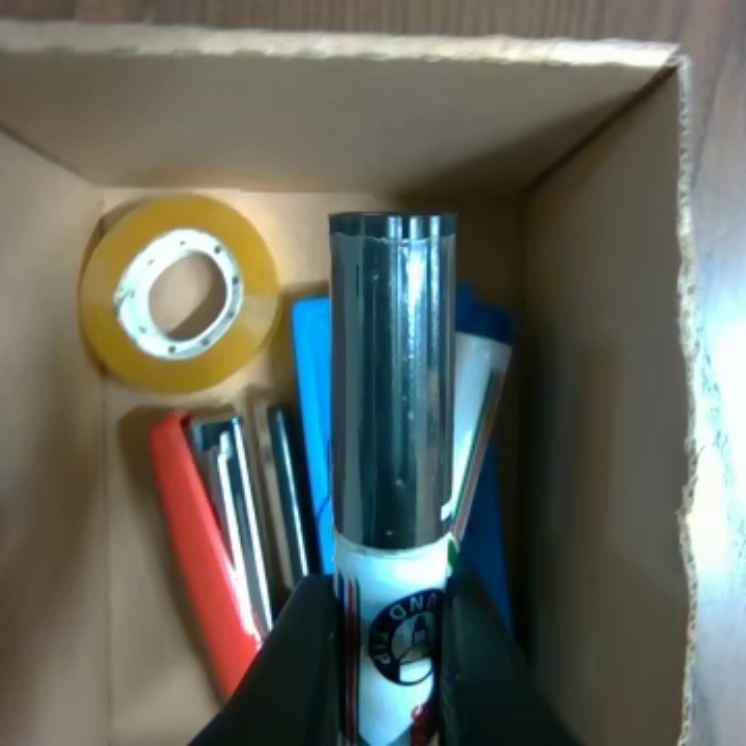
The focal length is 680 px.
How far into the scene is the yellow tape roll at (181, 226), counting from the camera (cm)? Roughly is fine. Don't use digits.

nineteen centimetres

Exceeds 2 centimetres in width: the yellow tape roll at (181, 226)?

yep

